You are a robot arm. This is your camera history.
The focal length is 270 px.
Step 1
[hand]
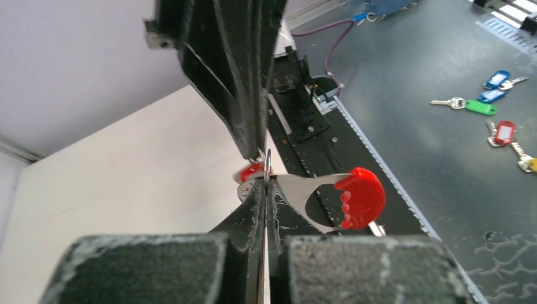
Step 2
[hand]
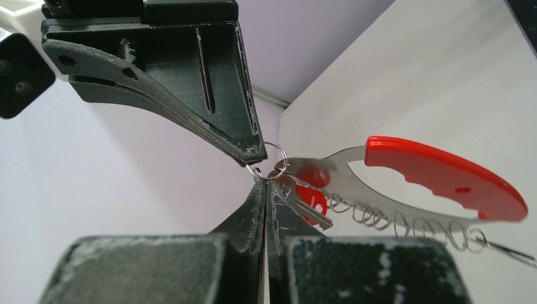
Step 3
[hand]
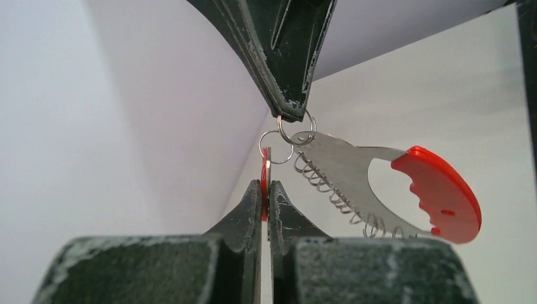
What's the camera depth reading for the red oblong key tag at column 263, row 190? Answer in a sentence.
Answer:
From where the picture was taken, the red oblong key tag at column 263, row 190 is about 12.8 centimeters away.
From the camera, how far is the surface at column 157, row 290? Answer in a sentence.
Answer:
The surface at column 157, row 290 appears at a camera distance of 3.0 centimeters.
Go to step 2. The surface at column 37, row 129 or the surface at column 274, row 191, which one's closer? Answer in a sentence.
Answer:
Comparing the surface at column 274, row 191 and the surface at column 37, row 129, the smaller distance from the camera belongs to the surface at column 274, row 191.
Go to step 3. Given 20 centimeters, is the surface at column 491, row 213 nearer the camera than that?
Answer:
No.
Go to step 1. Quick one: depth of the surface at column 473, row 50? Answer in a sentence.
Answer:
The surface at column 473, row 50 sits 53.9 centimeters from the camera.
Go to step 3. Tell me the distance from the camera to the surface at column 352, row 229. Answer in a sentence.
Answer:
The distance from the camera to the surface at column 352, row 229 comes out to 50.1 centimeters.
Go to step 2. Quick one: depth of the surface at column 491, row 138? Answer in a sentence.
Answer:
The surface at column 491, row 138 has a depth from the camera of 36.7 centimeters.
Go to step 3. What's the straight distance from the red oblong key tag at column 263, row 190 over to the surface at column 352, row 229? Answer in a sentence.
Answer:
Taking depth into account, the red oblong key tag at column 263, row 190 and the surface at column 352, row 229 are 42.3 centimeters apart.
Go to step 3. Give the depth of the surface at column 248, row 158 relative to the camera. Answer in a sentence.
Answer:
Seen from the camera, the surface at column 248, row 158 lies at a depth of 92.1 centimeters.
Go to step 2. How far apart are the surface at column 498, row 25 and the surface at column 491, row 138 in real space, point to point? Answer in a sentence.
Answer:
The real-world distance between the surface at column 498, row 25 and the surface at column 491, row 138 is approximately 18.3 centimeters.
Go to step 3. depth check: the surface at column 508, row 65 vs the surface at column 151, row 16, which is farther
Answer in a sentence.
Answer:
Comparing how far the surface at column 508, row 65 and the surface at column 151, row 16 are from the camera, the farther is the surface at column 151, row 16.
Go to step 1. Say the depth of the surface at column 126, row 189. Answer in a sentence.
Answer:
The camera sees the surface at column 126, row 189 at a depth of 63.1 centimeters.
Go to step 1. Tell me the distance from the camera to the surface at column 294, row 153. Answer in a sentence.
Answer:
Looking through the camera, the surface at column 294, row 153 is about 55.3 centimeters away.
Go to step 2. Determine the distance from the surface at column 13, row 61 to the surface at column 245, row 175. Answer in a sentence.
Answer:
distance from the surface at column 13, row 61 to the surface at column 245, row 175 is roughly 75.7 centimeters
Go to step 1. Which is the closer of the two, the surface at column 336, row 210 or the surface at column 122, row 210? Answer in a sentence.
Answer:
Of the surface at column 336, row 210 and the surface at column 122, row 210, nearest the camera position is the surface at column 336, row 210.
